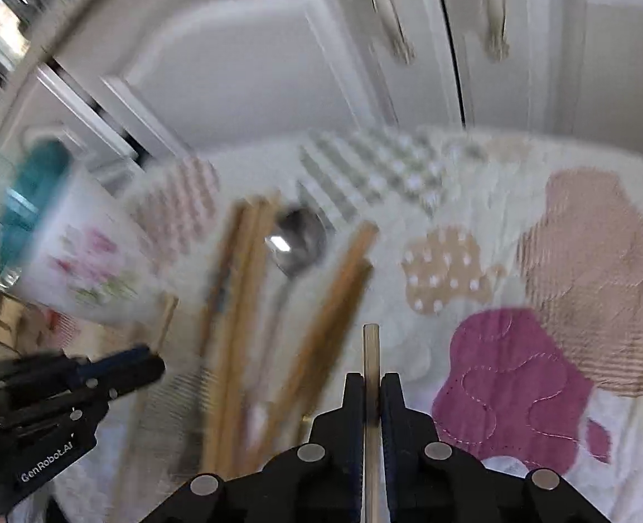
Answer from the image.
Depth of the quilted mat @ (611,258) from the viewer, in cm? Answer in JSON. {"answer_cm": 13.1}
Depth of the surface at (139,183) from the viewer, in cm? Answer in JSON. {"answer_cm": 36.0}
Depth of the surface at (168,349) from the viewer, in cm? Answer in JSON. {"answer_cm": 22.0}
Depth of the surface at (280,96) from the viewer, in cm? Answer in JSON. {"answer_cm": 31.4}
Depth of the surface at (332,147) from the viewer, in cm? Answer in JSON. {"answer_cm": 24.2}
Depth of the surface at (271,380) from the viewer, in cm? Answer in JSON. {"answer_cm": 17.8}
